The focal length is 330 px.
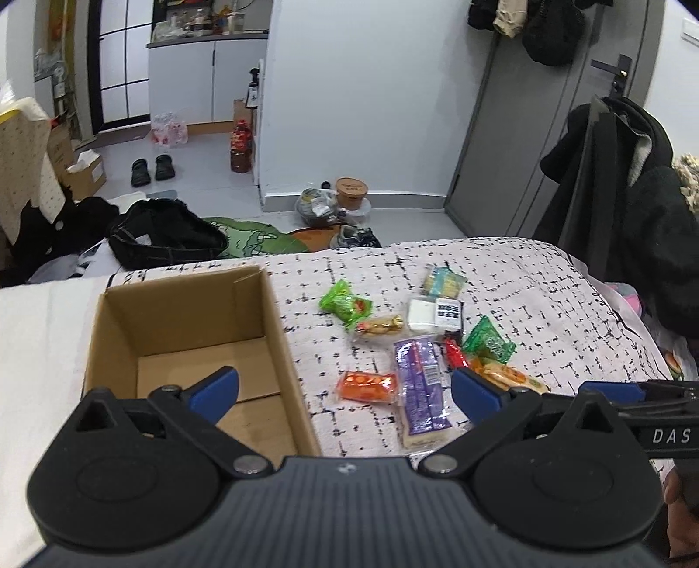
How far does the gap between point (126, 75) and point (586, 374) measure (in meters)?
3.29

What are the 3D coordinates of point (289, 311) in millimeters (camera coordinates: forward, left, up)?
(378, 65, -23)

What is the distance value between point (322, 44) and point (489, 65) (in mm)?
755

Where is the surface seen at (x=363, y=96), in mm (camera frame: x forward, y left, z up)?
(1151, -72, 792)

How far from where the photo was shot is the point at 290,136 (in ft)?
3.99

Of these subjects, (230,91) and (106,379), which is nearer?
(106,379)

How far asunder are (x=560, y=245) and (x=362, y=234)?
0.65 m

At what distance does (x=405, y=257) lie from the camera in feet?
1.52

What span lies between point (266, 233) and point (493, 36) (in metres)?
1.35

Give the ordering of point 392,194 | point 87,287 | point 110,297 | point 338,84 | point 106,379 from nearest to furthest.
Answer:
1. point 106,379
2. point 110,297
3. point 87,287
4. point 338,84
5. point 392,194

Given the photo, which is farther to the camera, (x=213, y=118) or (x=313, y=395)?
(x=213, y=118)

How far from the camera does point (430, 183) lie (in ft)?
5.01

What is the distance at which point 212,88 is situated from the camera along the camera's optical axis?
6.019 feet

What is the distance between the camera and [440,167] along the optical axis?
4.826ft

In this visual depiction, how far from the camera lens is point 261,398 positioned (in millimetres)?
284

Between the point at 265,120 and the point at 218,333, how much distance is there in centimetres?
112.9

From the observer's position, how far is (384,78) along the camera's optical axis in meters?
1.11

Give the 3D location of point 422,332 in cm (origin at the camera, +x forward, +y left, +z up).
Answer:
(35.5, -8.6, -4.5)

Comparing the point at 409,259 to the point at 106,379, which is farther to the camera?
the point at 409,259

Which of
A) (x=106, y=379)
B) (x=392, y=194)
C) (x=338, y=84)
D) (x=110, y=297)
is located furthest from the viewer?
(x=392, y=194)

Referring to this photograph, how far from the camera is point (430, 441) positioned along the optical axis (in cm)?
26.6

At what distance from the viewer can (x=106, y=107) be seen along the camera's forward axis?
6.379ft

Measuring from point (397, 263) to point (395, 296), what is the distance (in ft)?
0.19
